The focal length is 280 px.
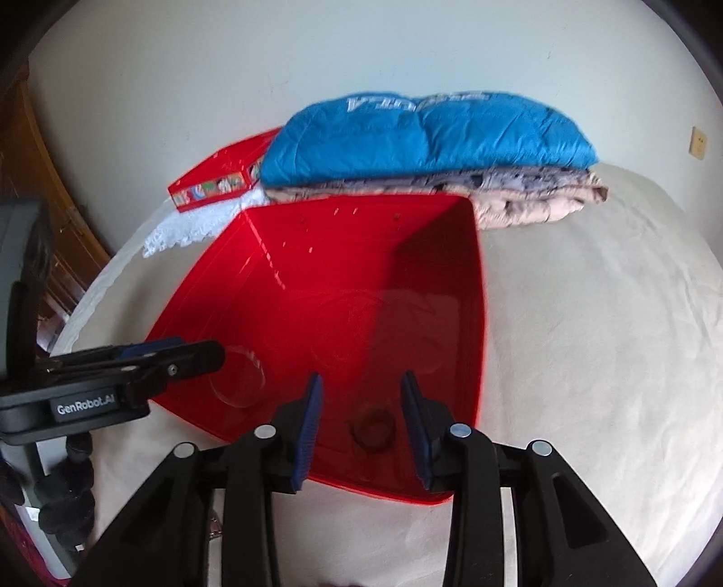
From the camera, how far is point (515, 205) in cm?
26.8

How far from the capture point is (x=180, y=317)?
0.218 metres

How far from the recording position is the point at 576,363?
0.542 feet

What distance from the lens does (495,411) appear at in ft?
0.533

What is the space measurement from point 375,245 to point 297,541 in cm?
27.5

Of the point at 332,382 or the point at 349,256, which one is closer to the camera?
the point at 332,382

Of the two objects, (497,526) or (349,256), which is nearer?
(497,526)

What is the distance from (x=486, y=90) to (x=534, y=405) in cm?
57.2

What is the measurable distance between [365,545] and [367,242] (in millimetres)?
271

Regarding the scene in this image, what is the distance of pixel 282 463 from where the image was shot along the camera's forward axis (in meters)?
0.067

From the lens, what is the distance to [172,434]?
0.192 m

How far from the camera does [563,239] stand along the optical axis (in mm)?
249

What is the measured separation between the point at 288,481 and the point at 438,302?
0.645ft

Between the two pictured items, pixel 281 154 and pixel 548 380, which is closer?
pixel 548 380

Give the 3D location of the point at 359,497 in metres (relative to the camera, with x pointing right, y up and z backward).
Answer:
(-0.001, -0.119, -0.145)

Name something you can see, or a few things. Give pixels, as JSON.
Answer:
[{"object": "bangle", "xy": [237, 379]}, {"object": "dark red ring-shaped bracelet", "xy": [371, 428]}]

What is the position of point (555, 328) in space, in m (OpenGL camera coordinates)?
(0.161, -0.018, -0.189)

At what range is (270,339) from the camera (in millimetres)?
243
